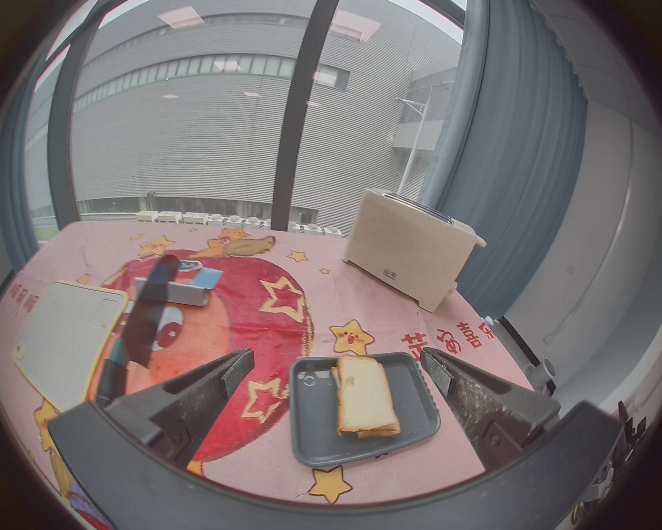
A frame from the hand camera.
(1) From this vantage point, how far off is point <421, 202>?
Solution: Looks like 0.686 m.
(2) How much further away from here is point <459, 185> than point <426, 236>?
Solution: Something like 0.306 m.
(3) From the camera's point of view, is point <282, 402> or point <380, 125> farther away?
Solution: Point <380, 125> is farther.
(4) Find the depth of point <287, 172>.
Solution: I'd say 0.624 m.
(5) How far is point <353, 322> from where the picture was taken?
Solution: Depth: 0.260 m.
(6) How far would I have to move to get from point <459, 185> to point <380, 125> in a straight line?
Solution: About 0.392 m, straight-line.
